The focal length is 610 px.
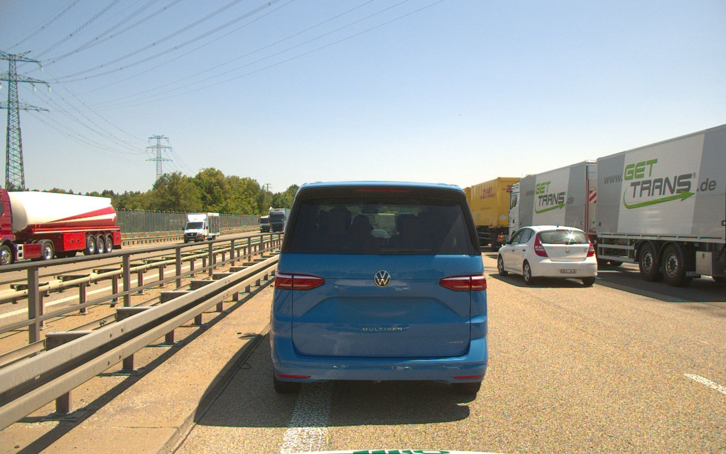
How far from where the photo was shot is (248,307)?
10501mm

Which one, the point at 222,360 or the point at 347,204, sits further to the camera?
the point at 222,360

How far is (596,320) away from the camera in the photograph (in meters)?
9.96

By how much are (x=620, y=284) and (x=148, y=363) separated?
42.1 feet

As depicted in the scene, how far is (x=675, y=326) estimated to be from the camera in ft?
30.7

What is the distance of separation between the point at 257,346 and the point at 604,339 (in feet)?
15.1

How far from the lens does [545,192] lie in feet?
85.0

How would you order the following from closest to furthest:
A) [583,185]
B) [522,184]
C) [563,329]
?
[563,329] → [583,185] → [522,184]

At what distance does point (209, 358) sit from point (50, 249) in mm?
27263

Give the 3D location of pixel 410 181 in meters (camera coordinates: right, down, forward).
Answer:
(0.35, -0.33, 5.10)

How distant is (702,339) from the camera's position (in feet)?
27.3

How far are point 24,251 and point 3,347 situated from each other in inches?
920

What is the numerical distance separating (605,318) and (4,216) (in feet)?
84.3

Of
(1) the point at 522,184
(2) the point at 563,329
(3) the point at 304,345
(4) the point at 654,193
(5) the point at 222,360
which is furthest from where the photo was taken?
(1) the point at 522,184

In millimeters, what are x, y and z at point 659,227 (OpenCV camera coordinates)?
(7785, 110, 16352)

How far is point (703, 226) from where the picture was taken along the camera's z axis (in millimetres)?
14308

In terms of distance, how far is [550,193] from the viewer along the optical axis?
2516 cm

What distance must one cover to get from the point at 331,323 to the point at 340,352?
228mm

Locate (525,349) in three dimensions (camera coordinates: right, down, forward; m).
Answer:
(1.95, 1.49, 7.59)

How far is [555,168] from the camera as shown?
2451cm

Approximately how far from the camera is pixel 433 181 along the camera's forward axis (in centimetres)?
546

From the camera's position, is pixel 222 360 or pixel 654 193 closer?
pixel 222 360

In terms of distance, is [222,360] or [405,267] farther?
[222,360]
